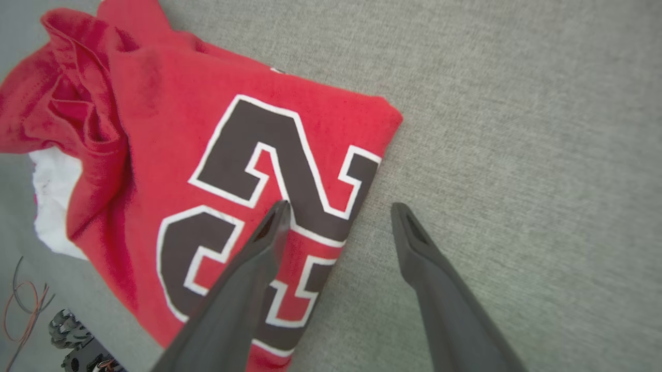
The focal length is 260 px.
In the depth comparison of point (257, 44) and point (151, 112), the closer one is point (151, 112).
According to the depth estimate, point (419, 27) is 12.1 centimeters from the camera.
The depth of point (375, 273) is 11.4 centimeters.
